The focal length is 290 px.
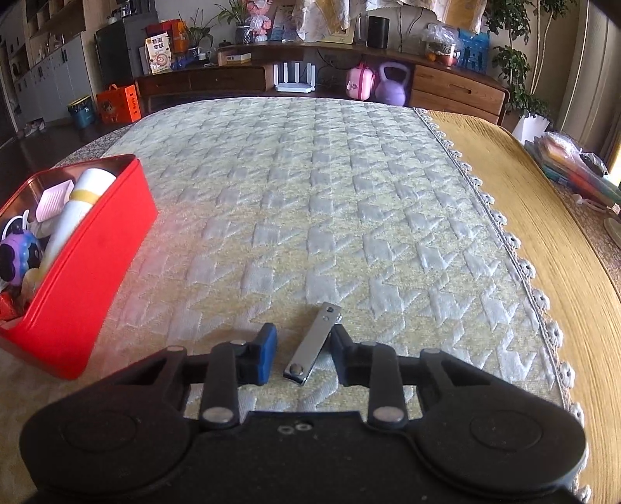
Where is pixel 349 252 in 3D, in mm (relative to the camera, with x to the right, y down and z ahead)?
(33, -10, 213)

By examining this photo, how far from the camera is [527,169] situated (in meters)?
0.340

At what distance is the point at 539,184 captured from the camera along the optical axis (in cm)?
31.3

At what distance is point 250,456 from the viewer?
4.5cm

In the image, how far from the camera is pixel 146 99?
5.697 ft

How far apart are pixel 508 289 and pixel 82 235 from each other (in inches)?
12.19

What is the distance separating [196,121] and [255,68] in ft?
4.480

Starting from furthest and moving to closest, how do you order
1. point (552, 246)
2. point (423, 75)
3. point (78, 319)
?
point (423, 75) → point (552, 246) → point (78, 319)

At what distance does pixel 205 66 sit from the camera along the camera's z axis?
145.6cm

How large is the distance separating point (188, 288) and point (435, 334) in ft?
0.549

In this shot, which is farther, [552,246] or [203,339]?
[552,246]

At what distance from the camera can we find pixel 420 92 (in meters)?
1.200

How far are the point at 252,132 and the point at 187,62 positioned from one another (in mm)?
1892

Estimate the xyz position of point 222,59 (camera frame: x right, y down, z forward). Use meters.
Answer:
(-0.501, -1.261, 1.401)

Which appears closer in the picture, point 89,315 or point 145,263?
point 89,315

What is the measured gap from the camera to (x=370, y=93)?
4.473 feet

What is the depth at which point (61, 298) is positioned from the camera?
0.125m

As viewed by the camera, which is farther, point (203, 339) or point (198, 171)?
point (198, 171)

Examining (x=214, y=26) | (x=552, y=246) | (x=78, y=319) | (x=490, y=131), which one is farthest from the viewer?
(x=214, y=26)

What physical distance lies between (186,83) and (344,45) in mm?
1064

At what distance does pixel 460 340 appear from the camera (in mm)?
163

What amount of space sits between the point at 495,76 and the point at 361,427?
1.889 metres

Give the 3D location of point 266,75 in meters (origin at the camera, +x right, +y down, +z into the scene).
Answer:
(-0.224, -1.111, 1.429)
